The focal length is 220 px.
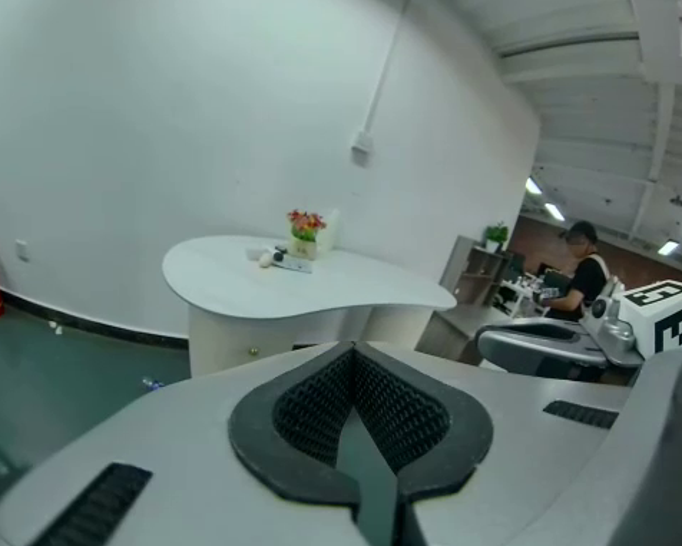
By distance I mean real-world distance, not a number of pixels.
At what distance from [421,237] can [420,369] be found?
4.499 ft

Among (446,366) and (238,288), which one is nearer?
(446,366)

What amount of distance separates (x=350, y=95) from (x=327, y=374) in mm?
1144

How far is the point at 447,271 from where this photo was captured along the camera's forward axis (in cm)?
153.6

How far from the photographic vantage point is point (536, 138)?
4.705 feet

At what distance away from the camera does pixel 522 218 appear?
14.601ft

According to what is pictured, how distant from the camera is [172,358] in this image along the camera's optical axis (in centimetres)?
100.1

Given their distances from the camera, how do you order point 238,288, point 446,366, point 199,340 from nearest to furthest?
point 446,366 → point 238,288 → point 199,340

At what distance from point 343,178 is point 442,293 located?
2.438 feet

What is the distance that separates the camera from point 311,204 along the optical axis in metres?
0.999

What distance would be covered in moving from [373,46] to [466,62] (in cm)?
75.3

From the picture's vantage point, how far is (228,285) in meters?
0.537

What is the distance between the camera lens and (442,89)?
942 millimetres

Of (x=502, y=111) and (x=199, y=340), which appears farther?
(x=502, y=111)

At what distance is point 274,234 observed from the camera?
998 millimetres

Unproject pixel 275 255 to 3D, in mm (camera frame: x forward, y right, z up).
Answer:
(757, -233, 58)

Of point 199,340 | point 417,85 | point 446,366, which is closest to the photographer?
point 446,366

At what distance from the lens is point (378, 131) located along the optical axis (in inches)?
37.25

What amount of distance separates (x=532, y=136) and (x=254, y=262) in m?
2.575

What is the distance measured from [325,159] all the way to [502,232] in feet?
5.024

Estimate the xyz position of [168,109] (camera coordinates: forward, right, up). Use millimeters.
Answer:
(591, -721, 633)

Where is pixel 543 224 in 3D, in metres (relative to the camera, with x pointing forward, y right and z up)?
(3.953, 4.889, 0.989)

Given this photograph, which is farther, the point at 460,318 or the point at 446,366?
the point at 460,318
